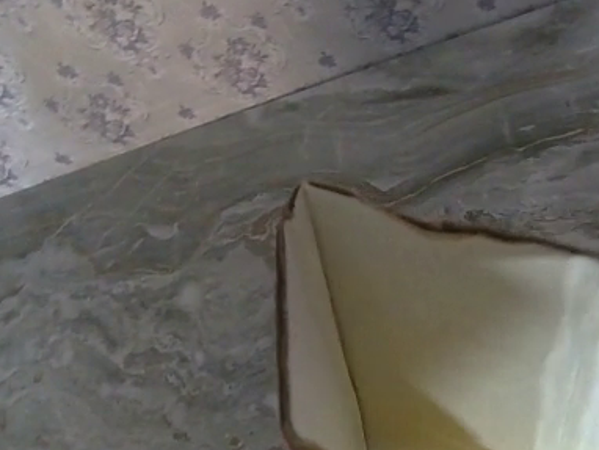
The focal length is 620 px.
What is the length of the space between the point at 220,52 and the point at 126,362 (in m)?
0.22

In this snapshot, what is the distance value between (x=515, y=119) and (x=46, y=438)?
33.1cm

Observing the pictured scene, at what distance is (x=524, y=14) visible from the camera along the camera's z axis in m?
0.42

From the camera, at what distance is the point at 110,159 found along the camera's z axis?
1.708 feet

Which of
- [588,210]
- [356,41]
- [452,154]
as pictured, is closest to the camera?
[588,210]

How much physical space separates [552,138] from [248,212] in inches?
7.55

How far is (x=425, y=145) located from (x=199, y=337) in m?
0.18

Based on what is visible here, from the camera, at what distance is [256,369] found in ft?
1.07

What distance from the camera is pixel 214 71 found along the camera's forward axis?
1.512 ft

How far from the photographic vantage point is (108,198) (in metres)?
0.48

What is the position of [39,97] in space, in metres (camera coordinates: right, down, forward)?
(-0.192, -0.093, 0.479)

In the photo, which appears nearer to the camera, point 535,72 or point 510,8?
point 535,72

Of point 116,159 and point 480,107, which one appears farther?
point 116,159

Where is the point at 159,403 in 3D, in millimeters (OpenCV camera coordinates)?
(-77, 99, 338)

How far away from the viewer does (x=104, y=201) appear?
487 mm

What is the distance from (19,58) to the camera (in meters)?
0.46

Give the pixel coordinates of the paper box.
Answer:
(464,355)

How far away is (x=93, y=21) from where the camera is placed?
0.43 meters
